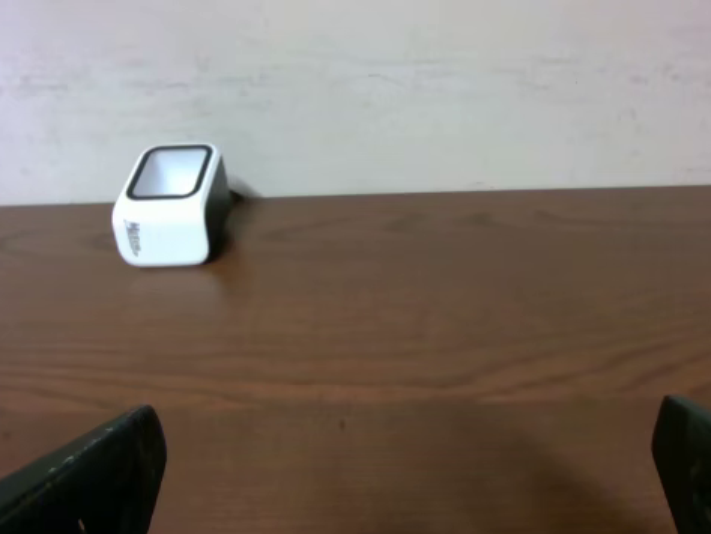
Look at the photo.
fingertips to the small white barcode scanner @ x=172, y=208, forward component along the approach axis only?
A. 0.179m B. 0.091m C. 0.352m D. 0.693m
C
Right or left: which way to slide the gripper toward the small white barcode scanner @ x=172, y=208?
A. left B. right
A
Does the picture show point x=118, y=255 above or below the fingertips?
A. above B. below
A
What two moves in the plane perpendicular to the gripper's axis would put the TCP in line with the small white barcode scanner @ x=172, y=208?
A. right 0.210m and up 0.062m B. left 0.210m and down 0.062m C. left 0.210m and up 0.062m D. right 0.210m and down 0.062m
B
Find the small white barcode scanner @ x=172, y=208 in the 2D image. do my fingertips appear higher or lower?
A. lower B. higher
A
